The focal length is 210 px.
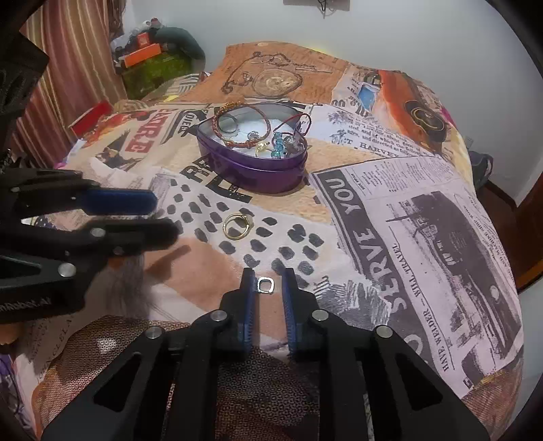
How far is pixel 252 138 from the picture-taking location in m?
0.176

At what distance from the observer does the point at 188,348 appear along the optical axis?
58mm

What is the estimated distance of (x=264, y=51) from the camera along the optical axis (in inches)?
18.97

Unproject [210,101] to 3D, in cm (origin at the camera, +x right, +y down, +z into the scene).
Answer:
(-13.3, -30.6, 44.8)

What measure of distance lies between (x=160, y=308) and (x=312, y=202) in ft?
0.415

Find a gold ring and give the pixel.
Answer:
(237, 226)

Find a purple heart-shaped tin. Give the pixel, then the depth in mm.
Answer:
(257, 173), 149 mm

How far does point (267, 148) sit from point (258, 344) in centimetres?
14.6

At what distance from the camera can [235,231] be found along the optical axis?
142mm

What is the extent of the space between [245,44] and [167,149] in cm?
59.5

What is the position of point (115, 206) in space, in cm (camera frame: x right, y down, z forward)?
(-9.7, -1.2, 11.1)

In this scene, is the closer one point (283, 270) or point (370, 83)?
point (283, 270)

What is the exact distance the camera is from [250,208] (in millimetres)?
155

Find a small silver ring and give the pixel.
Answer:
(265, 285)

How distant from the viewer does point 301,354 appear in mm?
64

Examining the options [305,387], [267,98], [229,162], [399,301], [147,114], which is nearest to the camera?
[305,387]

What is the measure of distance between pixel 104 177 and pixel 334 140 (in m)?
0.272

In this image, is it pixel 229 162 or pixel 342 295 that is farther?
pixel 229 162

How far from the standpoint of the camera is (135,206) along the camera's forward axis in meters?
0.123

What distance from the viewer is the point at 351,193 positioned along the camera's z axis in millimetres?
160
